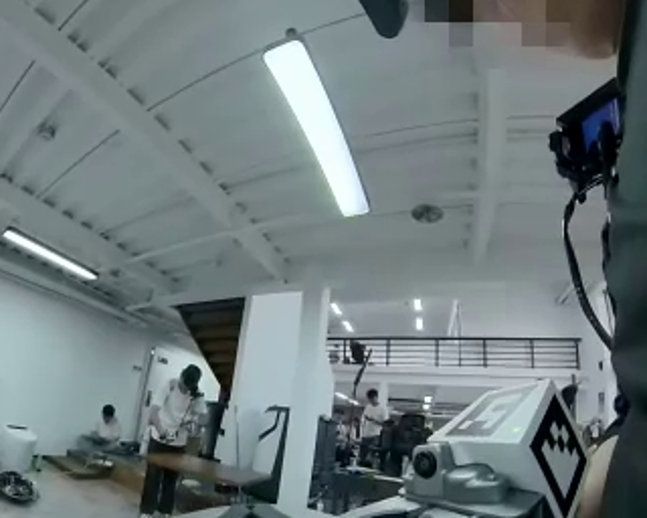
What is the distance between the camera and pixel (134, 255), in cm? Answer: 333.0cm
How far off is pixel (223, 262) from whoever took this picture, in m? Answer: 3.527m
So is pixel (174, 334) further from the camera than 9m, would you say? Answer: nope
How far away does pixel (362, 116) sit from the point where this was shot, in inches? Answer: 76.6in
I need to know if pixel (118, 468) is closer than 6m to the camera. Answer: yep
